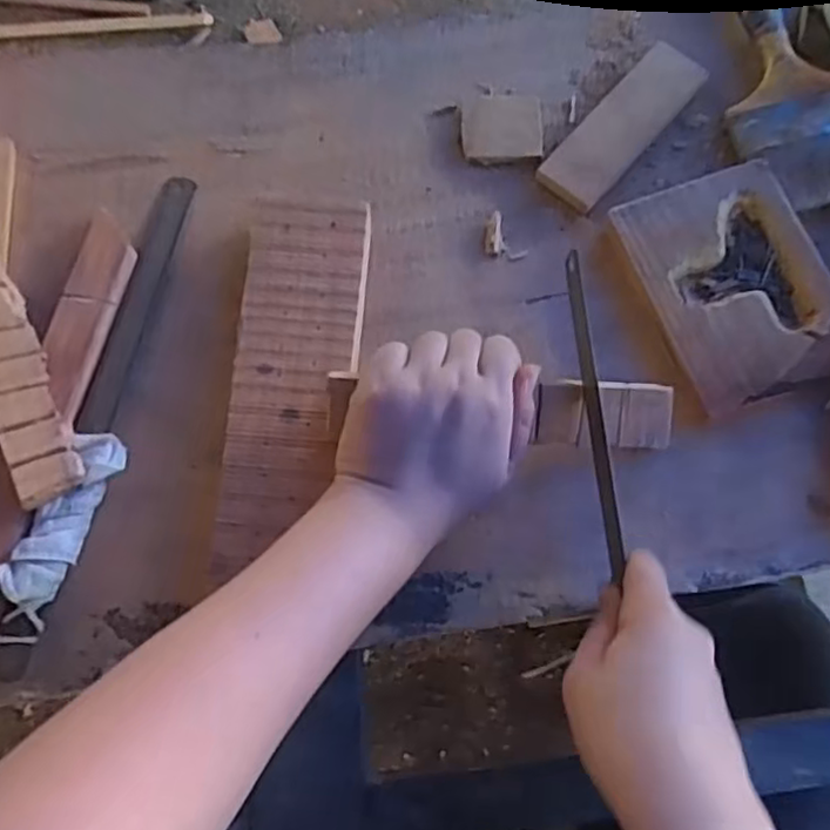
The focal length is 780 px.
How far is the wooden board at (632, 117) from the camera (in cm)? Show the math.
Endpoints: (684, 54), (557, 196)
Physical span ≈ 12.4 cm
Span in pixels = sqrt((684 - 557)^2 + (196 - 54)^2) = 191 px
Distance = focal length * physical span / span in pixels = 780 * 12.4 / 191 = 50.6 cm
